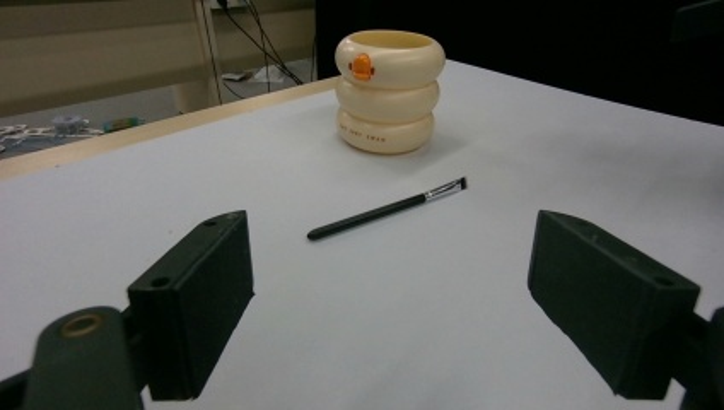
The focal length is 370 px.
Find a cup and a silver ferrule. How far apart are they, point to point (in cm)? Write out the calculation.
Cup: at (390, 60), depth ~ 31.4 cm
Silver ferrule: at (453, 187), depth ~ 32.5 cm
Offset in the image plane ~ 12.1 cm
Depth offset = 32.5 - 31.4 = 1.1 cm
Distance = sqrt(offset in the image plane**2 + depth offset**2) = sqrt(12.1**2 + 1.1**2) = 12.1 cm
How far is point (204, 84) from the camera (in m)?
1.765
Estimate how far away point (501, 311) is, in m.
0.220
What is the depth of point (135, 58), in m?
1.457
